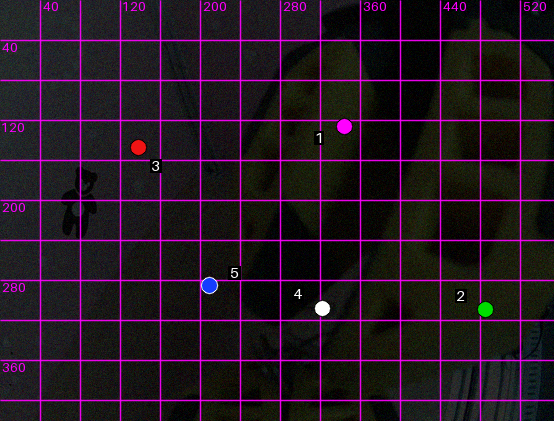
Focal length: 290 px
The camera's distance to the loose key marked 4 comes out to 43.0 cm.
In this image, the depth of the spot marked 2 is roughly 2.7 cm.
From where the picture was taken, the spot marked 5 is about 51.5 cm away.
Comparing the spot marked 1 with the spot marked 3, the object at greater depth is the spot marked 3.
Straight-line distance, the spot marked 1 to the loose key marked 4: 40.5 cm.
